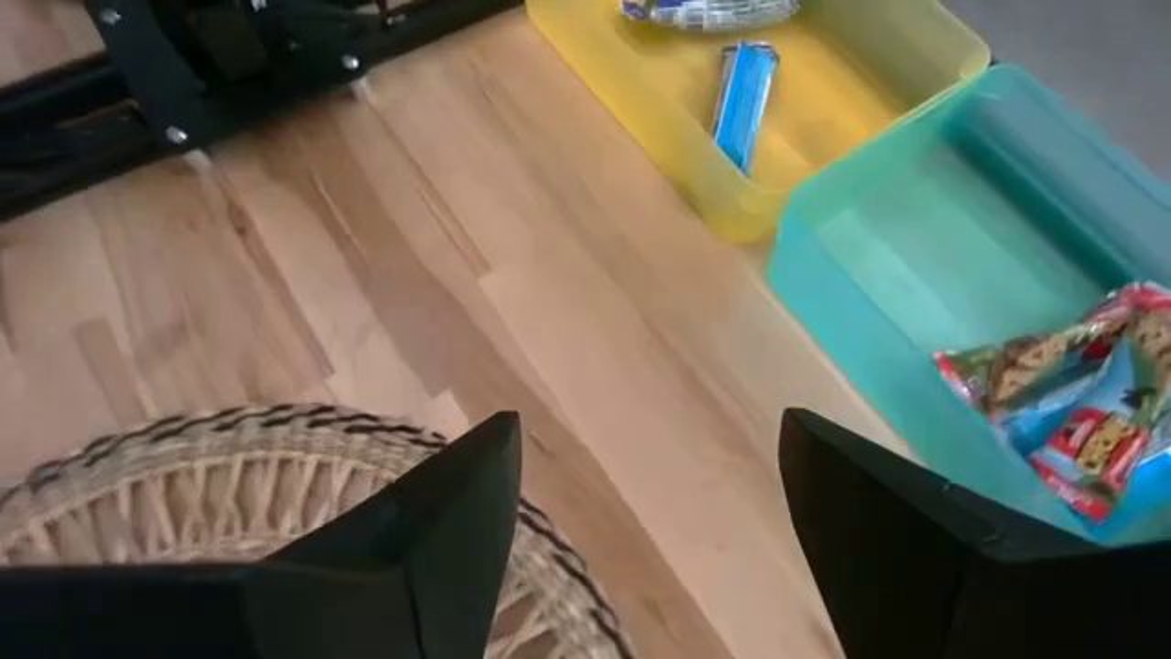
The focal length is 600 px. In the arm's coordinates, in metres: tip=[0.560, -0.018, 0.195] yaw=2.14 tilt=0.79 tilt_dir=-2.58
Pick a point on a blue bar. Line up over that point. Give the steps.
Blue bar: pixel (741, 103)
Going straight down, the gripper lands at: (619, 539)
Offset right in the image ≈ 0.080 m
Offset up in the image ≈ 0.259 m
Image right, in the arm's axes = (cos(yaw), sin(yaw)) = (cos(2.14), sin(2.14)) = (-0.539, 0.842)
Image up, in the arm's axes = (-sin(yaw), cos(yaw)) = (-0.842, -0.539)
Move = offset right × image right + offset up × image up = 0.080 × (-0.539, 0.842) + 0.259 × (-0.842, -0.539) = (-0.261, -0.072) m
Goal = tip + move = (0.560, -0.018) + (-0.261, -0.072) = (0.299, -0.090) m
Length of the move = √((-0.261)² + (-0.072)²) = 0.271 m
Already lined up (within 0.02 m)? 0.271 ≥ 0.02, so no
